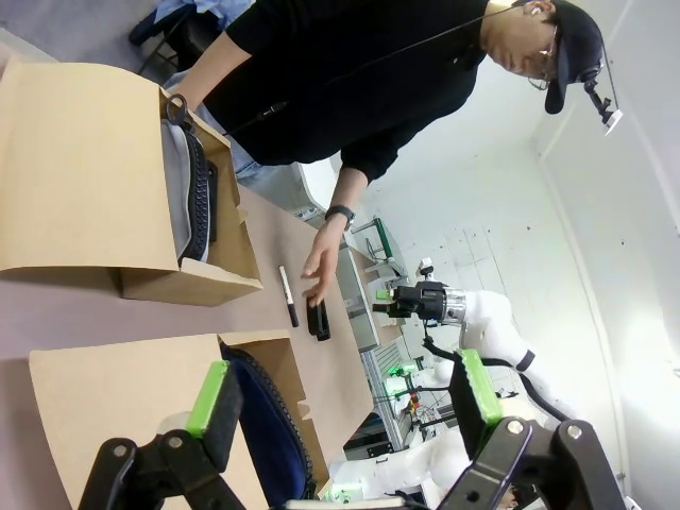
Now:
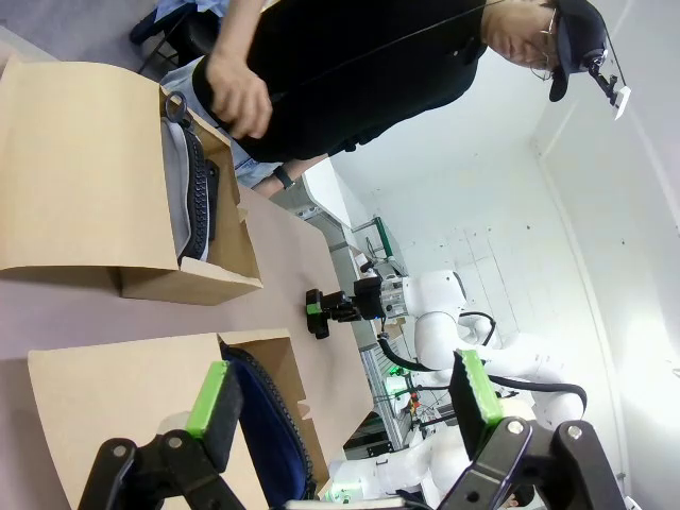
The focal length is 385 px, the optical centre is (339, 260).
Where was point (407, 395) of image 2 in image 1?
[407, 396]
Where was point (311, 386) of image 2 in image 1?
[311, 386]
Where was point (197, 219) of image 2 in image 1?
[197, 221]
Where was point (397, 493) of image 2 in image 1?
[397, 494]
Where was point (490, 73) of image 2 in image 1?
[489, 74]
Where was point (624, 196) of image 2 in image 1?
[623, 196]
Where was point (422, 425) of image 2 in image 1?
[422, 426]
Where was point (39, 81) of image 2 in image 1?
[40, 82]
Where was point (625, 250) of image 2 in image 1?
[624, 250]
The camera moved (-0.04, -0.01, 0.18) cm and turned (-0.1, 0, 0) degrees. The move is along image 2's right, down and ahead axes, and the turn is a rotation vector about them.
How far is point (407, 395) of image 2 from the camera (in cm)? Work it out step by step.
Same point in image 1: (407, 396)
Lens distortion: too large to triangulate
Estimated depth ≈ 234.1 cm
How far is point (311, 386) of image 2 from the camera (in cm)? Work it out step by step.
Same point in image 1: (311, 386)
Lens distortion: small
Without the rotation = (311, 386) rotated by (0.1, 0, 0) degrees = (311, 385)
Disparity in y = 385 − 386 = -1 px, too small to triangulate
Estimated depth ≈ 75.3 cm
